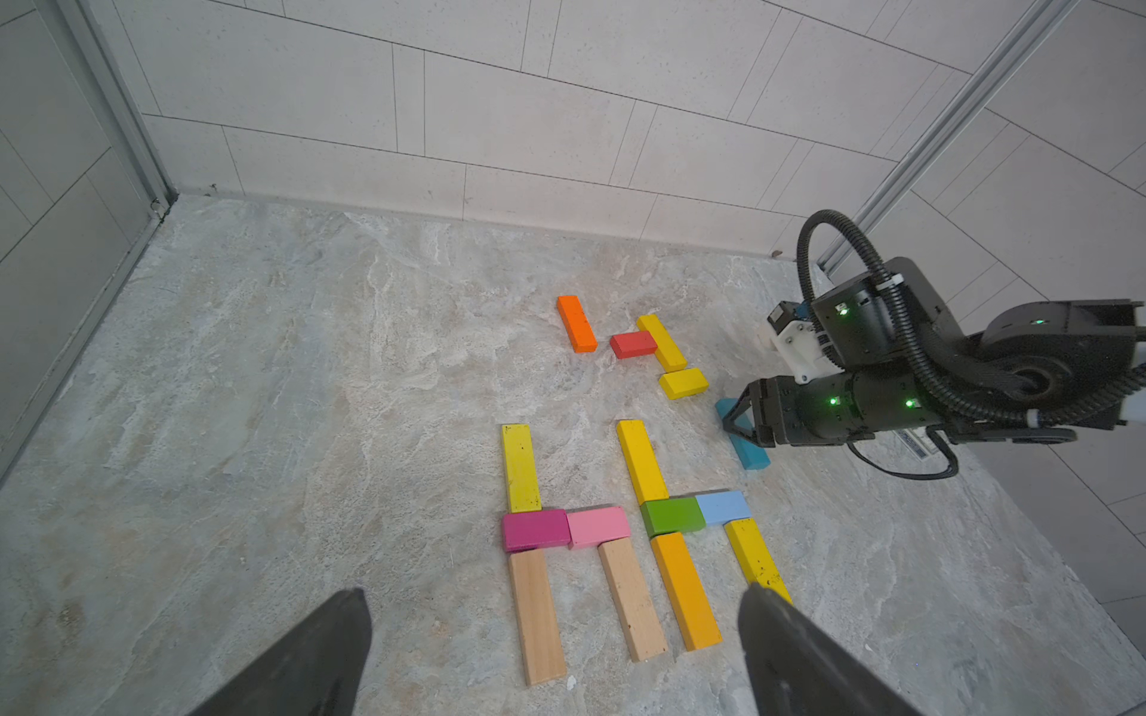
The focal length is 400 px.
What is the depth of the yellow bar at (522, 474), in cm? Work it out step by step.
Real size ≈ 8.1 cm
Edges: (517, 424), (526, 511)
Apparent size = √((526 - 517)² + (511 - 424)²) = 87 px
Depth = focal length × real size / apparent size = 400 × 8.1 / 87 = 37.2 cm
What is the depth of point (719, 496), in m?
0.42
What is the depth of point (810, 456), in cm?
49.9
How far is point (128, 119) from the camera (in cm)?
45.6
